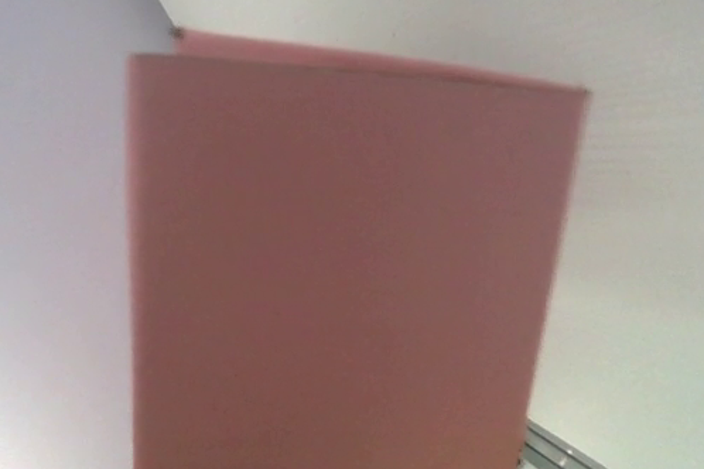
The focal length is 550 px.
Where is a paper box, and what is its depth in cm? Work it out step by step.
Location: (342, 322)
Opposite edges: (133, 335), (540, 335)
Size in the image = 540 − 133 = 407 px
Actual size ≈ 4.2 cm
Distance from the camera = focal length × actual size ÷ size in the image = 550 × 4.2 ÷ 407 = 5.7 cm
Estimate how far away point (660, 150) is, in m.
0.171
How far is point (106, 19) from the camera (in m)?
0.650
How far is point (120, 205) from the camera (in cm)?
70.2
